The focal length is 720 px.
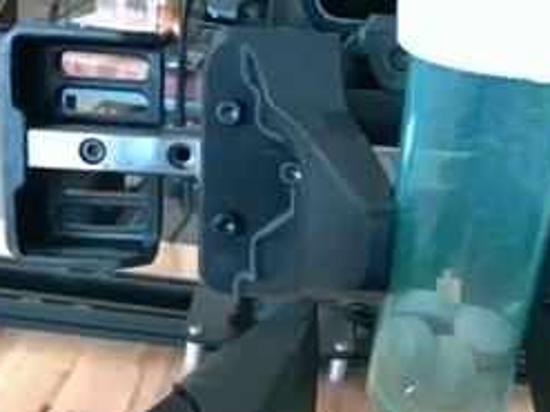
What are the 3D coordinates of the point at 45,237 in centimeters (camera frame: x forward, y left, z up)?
(17.8, 5.3, -0.7)

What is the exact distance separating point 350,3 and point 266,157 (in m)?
0.07

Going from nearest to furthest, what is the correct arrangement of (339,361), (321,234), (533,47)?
(533,47) < (321,234) < (339,361)

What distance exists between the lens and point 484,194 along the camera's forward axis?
0.09 meters

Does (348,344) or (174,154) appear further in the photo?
(348,344)

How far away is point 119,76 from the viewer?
175 mm

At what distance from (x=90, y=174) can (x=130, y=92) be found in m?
0.02

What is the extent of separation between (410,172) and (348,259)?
0.02 metres

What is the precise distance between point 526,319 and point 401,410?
23 mm

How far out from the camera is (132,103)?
6.88 inches

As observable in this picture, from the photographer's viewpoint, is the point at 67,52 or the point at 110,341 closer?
the point at 67,52

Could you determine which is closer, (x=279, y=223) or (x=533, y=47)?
(x=533, y=47)

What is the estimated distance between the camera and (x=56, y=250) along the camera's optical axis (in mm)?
177

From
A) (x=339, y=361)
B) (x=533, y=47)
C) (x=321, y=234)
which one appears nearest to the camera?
(x=533, y=47)

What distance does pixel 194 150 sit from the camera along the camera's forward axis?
167 millimetres

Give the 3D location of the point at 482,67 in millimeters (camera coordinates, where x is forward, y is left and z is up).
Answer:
(85, -25, 17)

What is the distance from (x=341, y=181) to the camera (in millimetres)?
111

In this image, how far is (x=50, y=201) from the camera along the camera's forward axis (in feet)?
0.58

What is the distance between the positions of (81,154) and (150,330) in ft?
1.30

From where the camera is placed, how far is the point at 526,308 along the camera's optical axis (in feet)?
0.32

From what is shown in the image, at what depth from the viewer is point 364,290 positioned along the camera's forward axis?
0.10 m

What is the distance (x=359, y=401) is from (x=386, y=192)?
42.8 cm

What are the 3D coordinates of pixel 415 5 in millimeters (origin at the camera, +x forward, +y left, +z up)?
(89, -18, 25)
